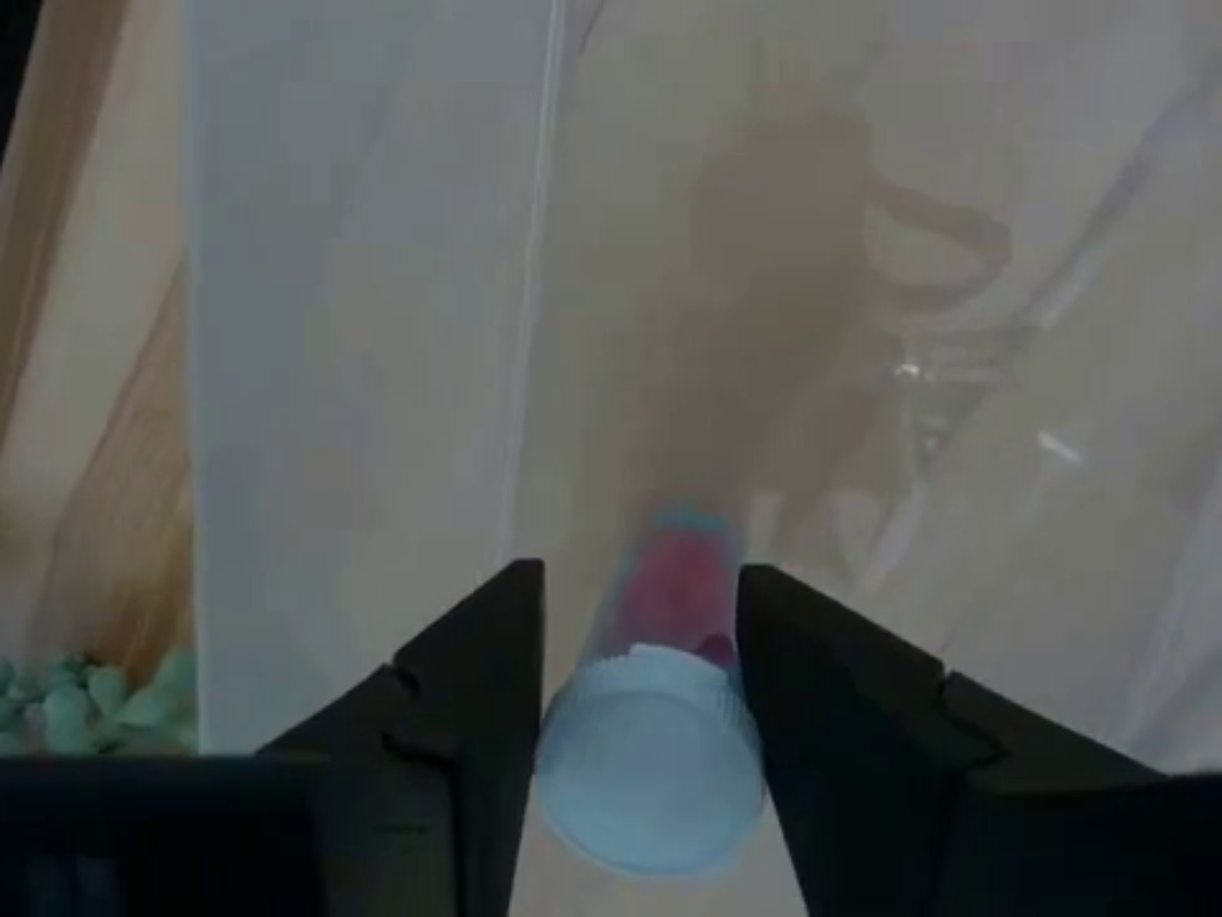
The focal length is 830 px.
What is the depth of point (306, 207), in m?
0.145
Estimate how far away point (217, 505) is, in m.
0.166
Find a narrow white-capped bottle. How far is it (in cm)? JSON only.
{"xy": [650, 727], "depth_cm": 8.7}
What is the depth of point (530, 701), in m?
0.090
